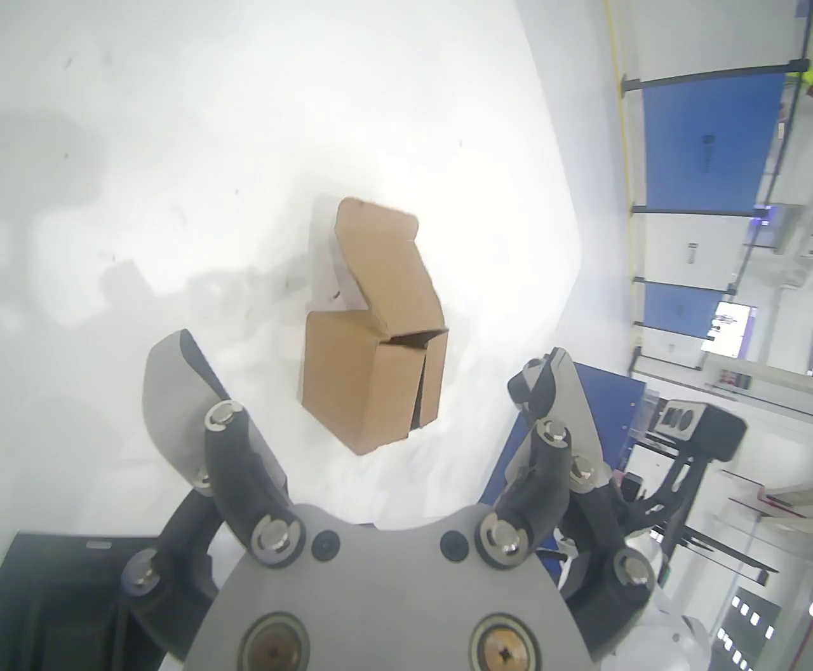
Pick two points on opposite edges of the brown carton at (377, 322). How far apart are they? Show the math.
Actual size ≈ 17.7 cm
Opposite edges: (360, 454), (393, 210)
Size in the image = √((393 − 360)² + (454 − 210)²) = 246 px
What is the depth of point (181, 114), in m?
0.153
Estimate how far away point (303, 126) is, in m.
0.198
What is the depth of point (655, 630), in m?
0.188
